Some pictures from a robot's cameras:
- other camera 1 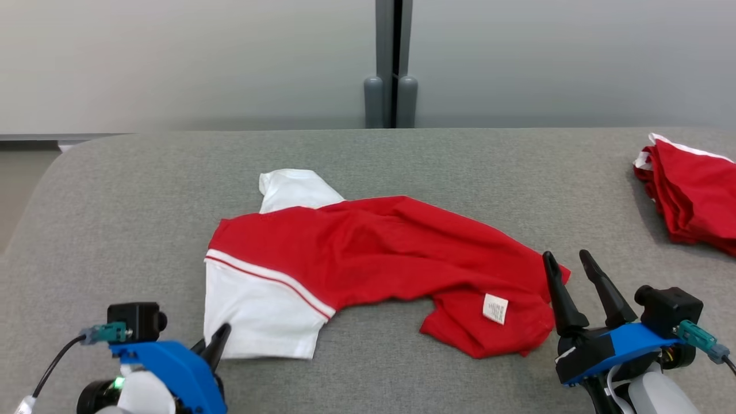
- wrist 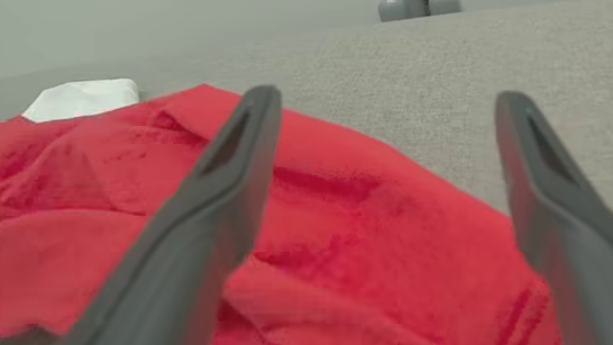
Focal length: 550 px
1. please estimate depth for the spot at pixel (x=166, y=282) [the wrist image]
7.4 cm
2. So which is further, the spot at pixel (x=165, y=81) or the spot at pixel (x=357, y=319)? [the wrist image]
The spot at pixel (x=165, y=81)
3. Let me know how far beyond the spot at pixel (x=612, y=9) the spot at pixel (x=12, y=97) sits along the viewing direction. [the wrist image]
21.8 cm
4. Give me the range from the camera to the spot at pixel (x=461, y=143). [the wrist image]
26.0 cm
